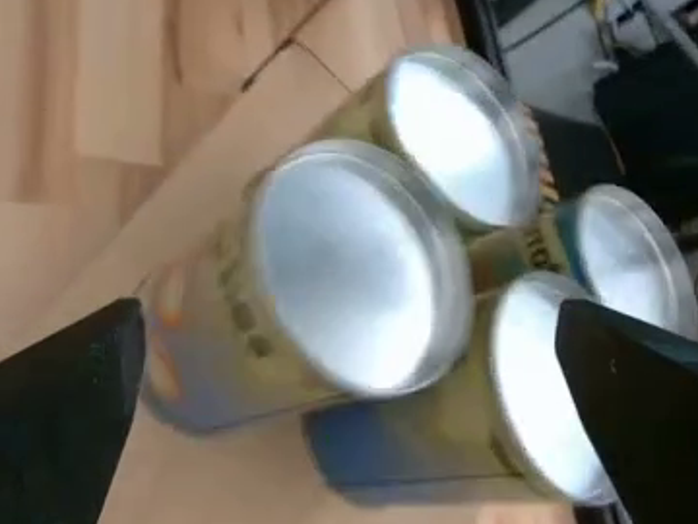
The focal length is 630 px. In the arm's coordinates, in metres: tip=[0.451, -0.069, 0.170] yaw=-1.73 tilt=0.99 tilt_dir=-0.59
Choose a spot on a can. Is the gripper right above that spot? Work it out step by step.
Can: pixel (309, 315)
Where the gripper would land: (88, 445)
Offset right in the picture: about 0.010 m
Offset up in the picture: about 0.013 m
Picture right, in the arm's axes = (cos(yaw), sin(yaw)) = (cos(-1.73), sin(-1.73)) = (-0.159, -0.987)
Picture up, in the arm's axes = (-sin(yaw), cos(yaw)) = (0.987, -0.159)
Move = offset right * picture right + offset up * picture up = 0.010 * (-0.159, -0.987) + 0.013 * (0.987, -0.159) = (0.011, -0.012) m
Goal = tip + move = (0.451, -0.069) + (0.011, -0.012) = (0.462, -0.081) m
Distance to move = sqrt(0.011^2 + (-0.012)^2) = 0.016 m
Lined up (within 0.02 m)? 0.016 < 0.02, so yes
